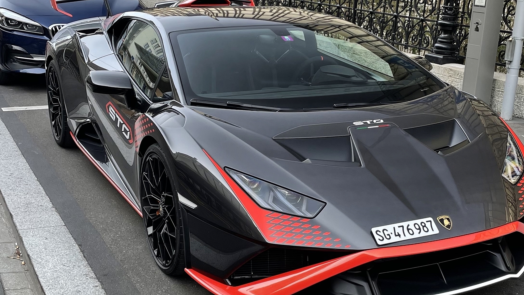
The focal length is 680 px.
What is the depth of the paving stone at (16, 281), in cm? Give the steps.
Opposite edges: (1, 281), (27, 280)
Real size ≈ 15.0 cm
Apparent size = √((27 - 1)² + (281 - 280)²) = 26 px
Depth = focal length · real size / apparent size = 680 · 15.0 / 26 = 392.3 cm
